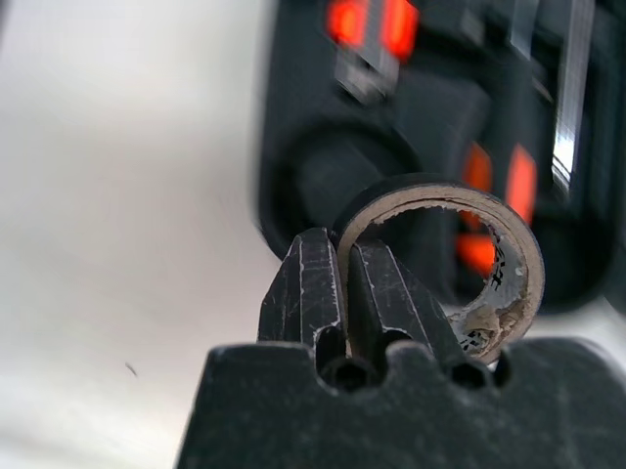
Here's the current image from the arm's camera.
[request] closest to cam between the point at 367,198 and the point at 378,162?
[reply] the point at 367,198
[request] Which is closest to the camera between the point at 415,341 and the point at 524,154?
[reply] the point at 415,341
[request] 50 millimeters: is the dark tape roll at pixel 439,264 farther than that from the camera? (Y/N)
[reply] Y
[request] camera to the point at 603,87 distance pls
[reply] 151 millimeters
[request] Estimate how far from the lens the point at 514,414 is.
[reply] 52 millimeters
